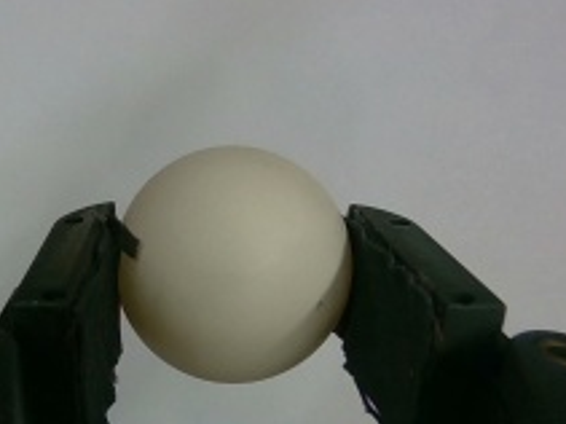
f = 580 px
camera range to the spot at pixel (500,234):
289 millimeters
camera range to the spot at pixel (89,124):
272 millimeters
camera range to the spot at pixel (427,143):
299 millimeters
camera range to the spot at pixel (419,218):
285 millimeters
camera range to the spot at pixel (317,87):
300 millimeters
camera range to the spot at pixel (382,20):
320 millimeters
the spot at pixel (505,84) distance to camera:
318 millimeters
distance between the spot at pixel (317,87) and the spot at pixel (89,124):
114 millimeters
